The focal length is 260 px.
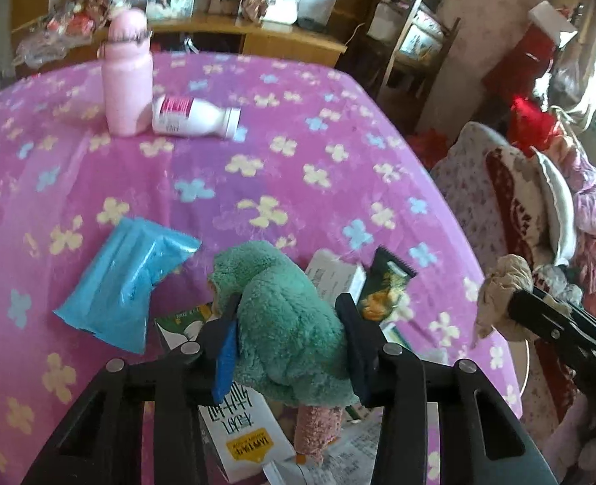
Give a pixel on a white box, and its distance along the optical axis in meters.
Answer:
(332, 275), 0.216 meters

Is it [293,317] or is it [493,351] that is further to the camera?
[493,351]

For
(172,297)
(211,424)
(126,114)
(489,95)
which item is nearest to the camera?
(211,424)

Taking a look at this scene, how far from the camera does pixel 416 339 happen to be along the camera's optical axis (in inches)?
9.20

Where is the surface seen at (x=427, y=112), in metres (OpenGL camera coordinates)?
(0.806, 0.793, -1.310)

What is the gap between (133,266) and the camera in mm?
164

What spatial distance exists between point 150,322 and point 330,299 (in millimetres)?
143

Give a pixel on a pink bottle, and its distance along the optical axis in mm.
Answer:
(126, 85), 211 mm

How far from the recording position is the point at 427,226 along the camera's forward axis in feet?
1.102

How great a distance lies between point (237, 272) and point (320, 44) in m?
1.389

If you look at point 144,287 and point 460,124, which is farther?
point 460,124

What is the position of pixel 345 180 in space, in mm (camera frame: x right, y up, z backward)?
(63, 81, -332)

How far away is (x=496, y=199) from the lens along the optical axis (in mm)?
683

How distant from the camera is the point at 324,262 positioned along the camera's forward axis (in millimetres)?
229

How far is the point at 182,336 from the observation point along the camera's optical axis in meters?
0.144

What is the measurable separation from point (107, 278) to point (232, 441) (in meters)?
0.145

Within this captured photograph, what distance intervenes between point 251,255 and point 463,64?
69.48 inches

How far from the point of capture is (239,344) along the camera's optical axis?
0.326 ft

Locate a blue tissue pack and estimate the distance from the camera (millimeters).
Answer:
(126, 284), 155 millimeters

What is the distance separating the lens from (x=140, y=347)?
139 millimetres

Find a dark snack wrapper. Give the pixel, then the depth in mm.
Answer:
(387, 288), 227 mm

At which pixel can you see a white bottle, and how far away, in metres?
(196, 116), 0.268 metres

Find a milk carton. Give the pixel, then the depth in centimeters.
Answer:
[240,435], 12.0 centimeters
